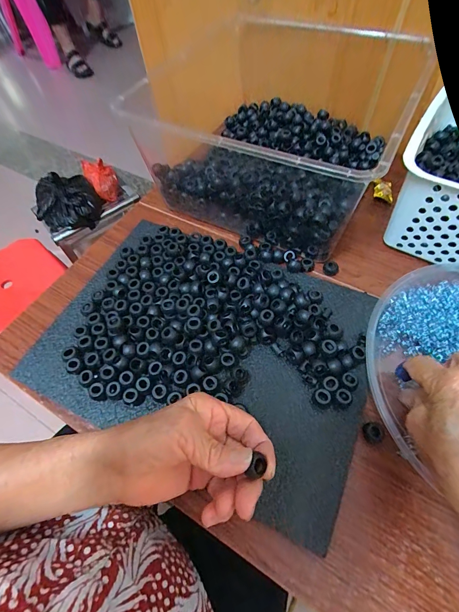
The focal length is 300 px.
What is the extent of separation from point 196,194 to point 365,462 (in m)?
0.347

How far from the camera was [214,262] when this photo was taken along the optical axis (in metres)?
0.367

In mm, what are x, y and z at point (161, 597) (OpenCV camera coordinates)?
(-57, 243, 252)

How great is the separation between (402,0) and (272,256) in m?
0.342

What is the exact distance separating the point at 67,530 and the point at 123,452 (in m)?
0.134

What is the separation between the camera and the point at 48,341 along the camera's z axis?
334mm

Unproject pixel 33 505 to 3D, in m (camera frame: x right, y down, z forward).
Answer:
(-0.145, 0.148, 0.224)

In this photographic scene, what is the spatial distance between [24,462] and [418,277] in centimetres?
39.4

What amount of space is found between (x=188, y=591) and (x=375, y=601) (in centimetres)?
15.7

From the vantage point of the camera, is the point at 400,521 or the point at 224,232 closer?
the point at 400,521

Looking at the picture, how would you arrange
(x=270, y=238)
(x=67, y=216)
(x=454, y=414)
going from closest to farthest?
(x=454, y=414) → (x=270, y=238) → (x=67, y=216)

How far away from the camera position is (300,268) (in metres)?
0.368

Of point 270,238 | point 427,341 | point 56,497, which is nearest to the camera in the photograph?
point 56,497

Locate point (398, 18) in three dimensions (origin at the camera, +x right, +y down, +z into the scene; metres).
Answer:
(0.212, -0.361, 0.380)

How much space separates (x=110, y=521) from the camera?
28.3 centimetres

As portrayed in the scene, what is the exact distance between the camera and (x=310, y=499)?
0.249m

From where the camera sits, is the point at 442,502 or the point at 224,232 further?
the point at 224,232

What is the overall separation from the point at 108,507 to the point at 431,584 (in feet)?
0.920

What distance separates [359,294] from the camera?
1.160 feet

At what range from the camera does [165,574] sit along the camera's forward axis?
265 millimetres

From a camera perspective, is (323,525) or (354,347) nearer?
(323,525)

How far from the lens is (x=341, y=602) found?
22.3 centimetres

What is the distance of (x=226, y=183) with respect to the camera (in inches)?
13.71
